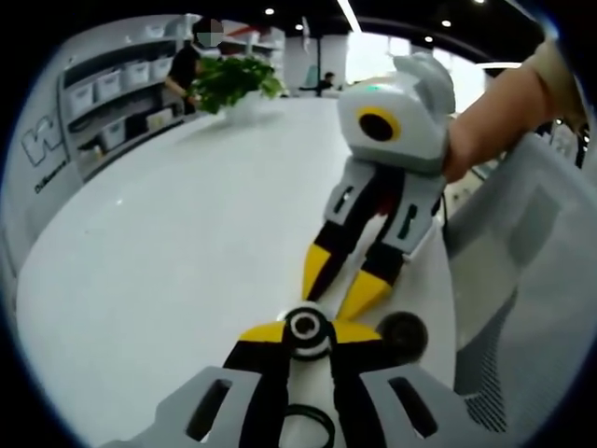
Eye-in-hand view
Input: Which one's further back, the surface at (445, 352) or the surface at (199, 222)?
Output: The surface at (199, 222)
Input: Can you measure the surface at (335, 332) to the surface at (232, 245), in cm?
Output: 14.4 cm
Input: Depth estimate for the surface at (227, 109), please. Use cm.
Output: 58.8 cm
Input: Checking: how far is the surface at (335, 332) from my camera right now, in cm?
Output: 9.3 cm
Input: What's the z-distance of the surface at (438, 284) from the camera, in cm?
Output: 15.9 cm
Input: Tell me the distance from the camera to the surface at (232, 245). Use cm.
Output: 19.8 cm
